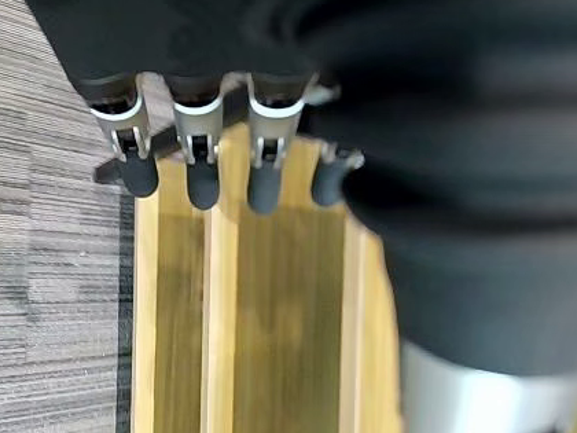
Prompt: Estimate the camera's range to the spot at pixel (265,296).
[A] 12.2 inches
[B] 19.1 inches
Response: B

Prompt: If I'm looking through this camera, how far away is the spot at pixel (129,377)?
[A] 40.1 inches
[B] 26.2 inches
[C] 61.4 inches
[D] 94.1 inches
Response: B

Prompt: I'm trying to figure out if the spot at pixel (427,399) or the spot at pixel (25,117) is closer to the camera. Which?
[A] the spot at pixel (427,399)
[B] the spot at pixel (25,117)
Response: A

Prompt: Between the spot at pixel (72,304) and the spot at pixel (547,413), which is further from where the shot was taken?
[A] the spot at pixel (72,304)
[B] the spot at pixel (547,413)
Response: A

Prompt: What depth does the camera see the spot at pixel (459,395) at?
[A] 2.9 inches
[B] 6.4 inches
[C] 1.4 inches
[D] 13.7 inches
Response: A

